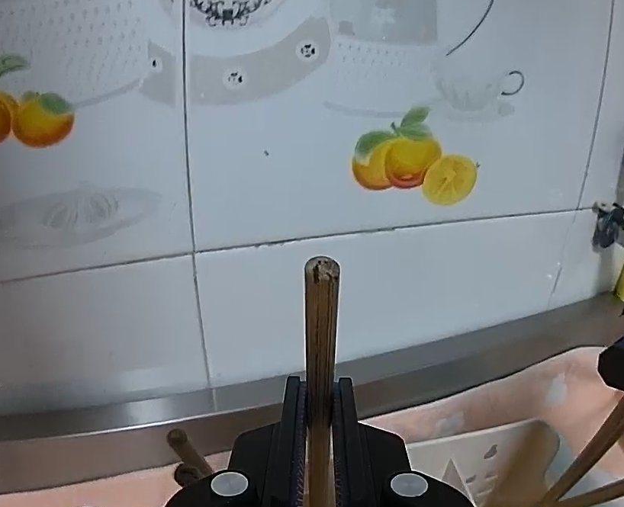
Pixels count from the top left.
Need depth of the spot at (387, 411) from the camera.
36.3 cm or so.
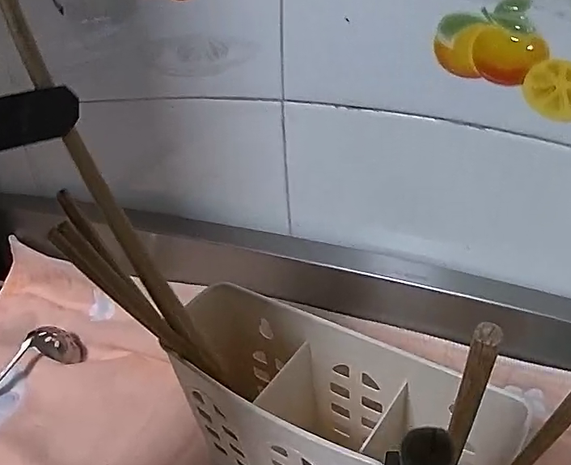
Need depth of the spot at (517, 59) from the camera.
24.8 cm or so.
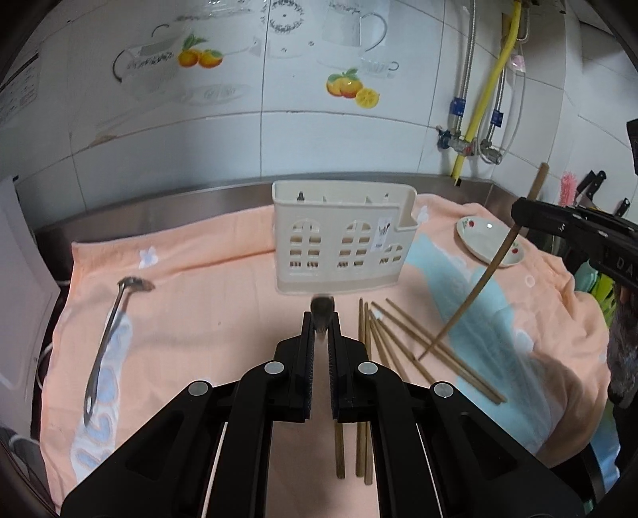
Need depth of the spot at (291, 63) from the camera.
27.7 cm or so.
